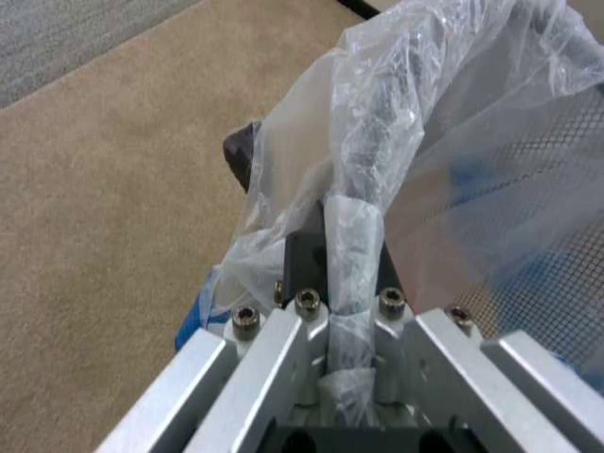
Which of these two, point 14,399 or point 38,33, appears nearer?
point 14,399

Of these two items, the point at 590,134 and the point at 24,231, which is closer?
the point at 590,134

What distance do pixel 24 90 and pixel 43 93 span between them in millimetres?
29

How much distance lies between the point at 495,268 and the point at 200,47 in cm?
76.7

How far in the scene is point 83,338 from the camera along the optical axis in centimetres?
37.4

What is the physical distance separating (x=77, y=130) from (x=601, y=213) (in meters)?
0.662

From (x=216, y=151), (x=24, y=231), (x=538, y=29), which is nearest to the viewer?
(x=538, y=29)

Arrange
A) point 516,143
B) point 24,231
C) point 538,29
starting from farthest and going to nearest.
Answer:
point 24,231, point 516,143, point 538,29

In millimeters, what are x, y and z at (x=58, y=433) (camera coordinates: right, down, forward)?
(-259, 164, 324)

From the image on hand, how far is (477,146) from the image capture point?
0.584 feet

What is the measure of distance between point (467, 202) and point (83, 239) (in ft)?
1.569

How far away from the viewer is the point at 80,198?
0.458 m

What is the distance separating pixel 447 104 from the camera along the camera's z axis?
0.161m

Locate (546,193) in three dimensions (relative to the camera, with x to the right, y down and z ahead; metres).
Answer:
(0.146, -0.016, 0.180)

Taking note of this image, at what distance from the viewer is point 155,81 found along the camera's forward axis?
0.643 m

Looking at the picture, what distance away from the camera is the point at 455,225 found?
208mm

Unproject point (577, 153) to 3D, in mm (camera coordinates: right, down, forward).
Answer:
(152, -31, 165)

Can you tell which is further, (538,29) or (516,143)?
(516,143)

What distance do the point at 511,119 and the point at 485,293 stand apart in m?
0.094

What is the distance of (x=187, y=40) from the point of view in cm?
76.1

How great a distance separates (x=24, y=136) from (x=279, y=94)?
0.502 metres

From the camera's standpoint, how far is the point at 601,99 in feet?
0.490

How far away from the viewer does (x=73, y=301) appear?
389mm
